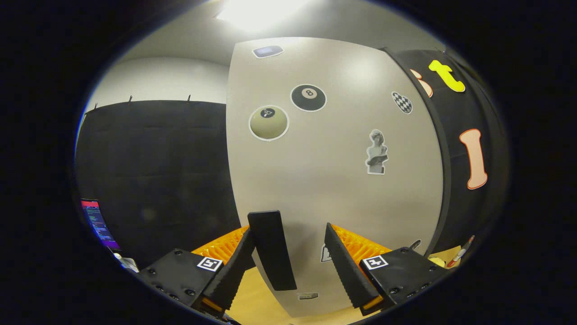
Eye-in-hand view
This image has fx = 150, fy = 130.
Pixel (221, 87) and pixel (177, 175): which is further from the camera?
Ranking pixel (221, 87) and pixel (177, 175) by depth, the farther comes out as pixel (221, 87).
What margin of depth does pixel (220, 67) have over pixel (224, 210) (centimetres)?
Behind pixel (224, 210), at a greater camera distance, sits pixel (220, 67), by 36.3 cm.
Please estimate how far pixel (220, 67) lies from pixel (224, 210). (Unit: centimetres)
distance from pixel (220, 67) to pixel (224, 210) is roughly 185.4 cm
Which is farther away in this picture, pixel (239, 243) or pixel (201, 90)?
Between pixel (239, 243) and pixel (201, 90), the object deeper in the scene is pixel (201, 90).
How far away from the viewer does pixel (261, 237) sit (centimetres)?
The z-distance from the camera to pixel (261, 237) is 13.1 cm.
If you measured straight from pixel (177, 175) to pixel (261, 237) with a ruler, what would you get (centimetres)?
The segment joining pixel (177, 175) and pixel (261, 237) has a length of 88.0 cm.
